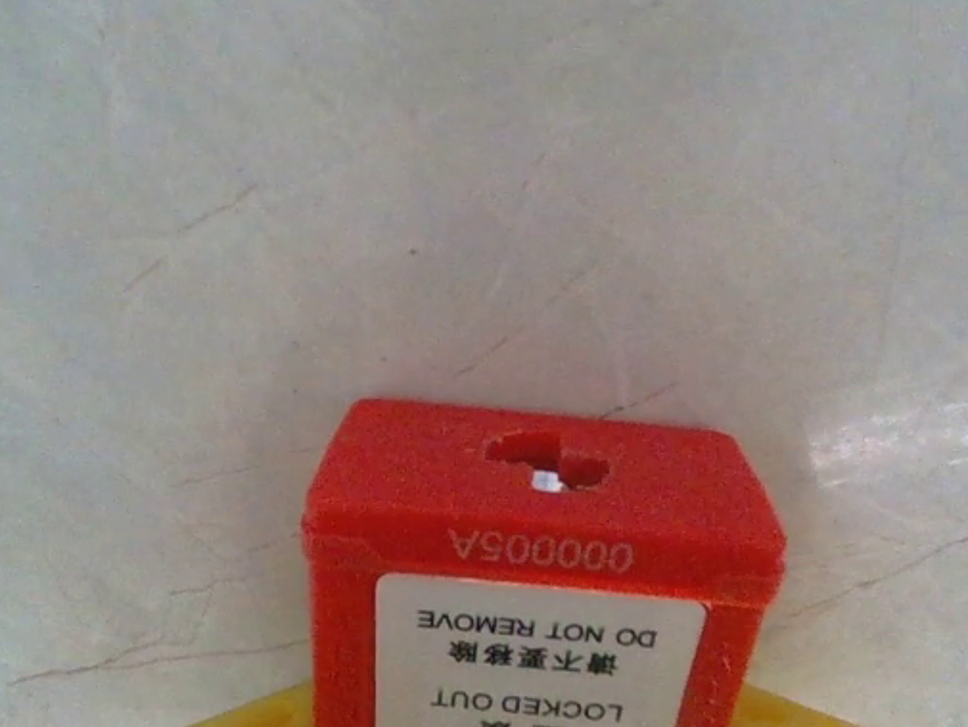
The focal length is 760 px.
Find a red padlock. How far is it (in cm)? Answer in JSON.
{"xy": [543, 589], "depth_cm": 6.0}
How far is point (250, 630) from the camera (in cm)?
9.0
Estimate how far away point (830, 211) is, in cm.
6.6
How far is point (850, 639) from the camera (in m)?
0.087
